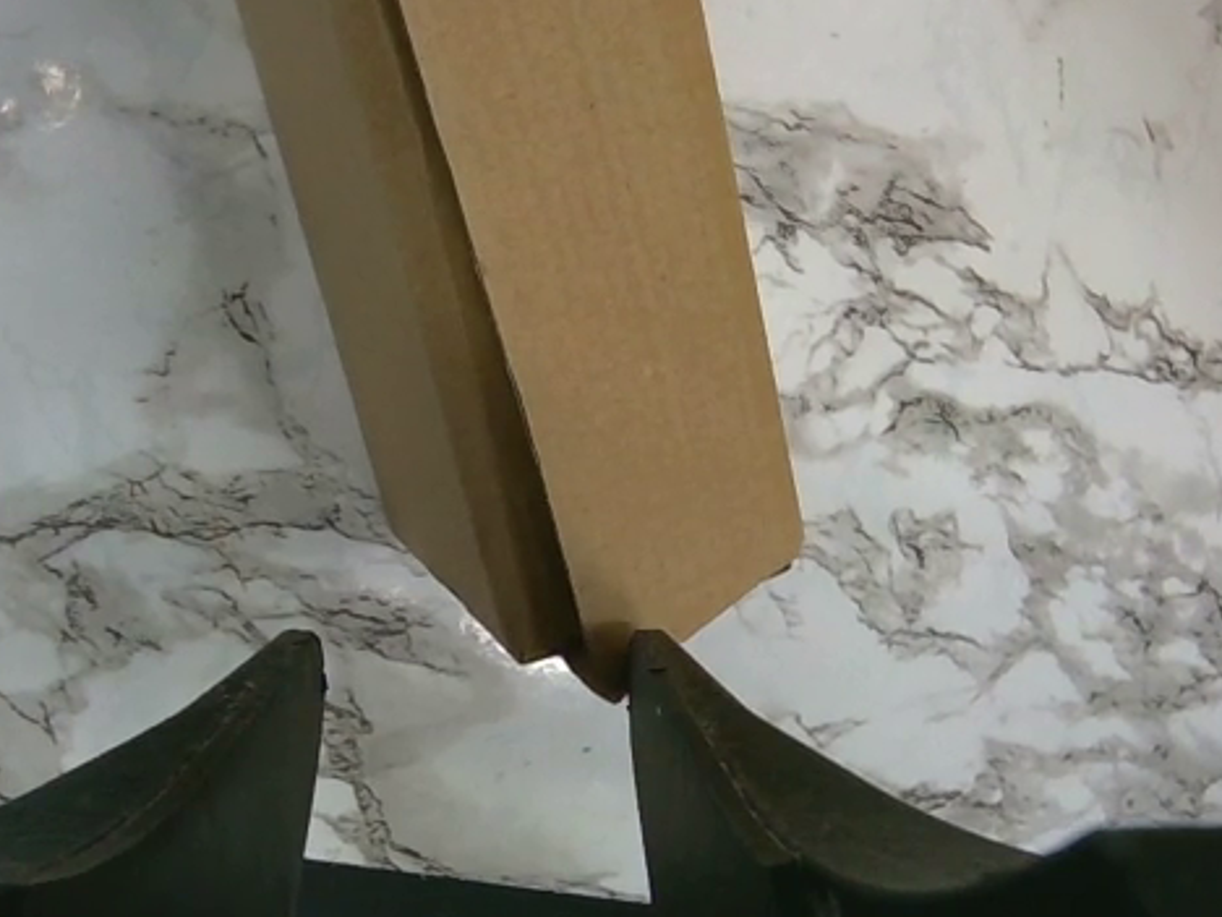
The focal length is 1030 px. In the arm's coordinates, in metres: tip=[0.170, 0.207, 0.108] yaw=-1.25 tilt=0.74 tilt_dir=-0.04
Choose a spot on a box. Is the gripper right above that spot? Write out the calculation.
Box: at (486, 71)
Where the gripper would land: (357, 531)
Offset right in the picture ~ 0.002 m
Offset up in the picture ~ 0.078 m
Picture right, in the arm's axes = (cos(yaw), sin(yaw)) = (cos(-1.25), sin(-1.25)) = (0.315, -0.949)
Picture up, in the arm's axes = (-sin(yaw), cos(yaw)) = (0.949, 0.315)
Move = offset right * picture right + offset up * picture up = 0.002 * (0.315, -0.949) + 0.078 * (0.949, 0.315) = (0.075, 0.023) m
Goal = tip + move = (0.170, 0.207) + (0.075, 0.023) = (0.245, 0.230) m
Distance to move = sqrt(0.075**2 + 0.023**2) = 0.078 m
Lined up (within 0.02 m)? 0.078 >= 0.02, so no
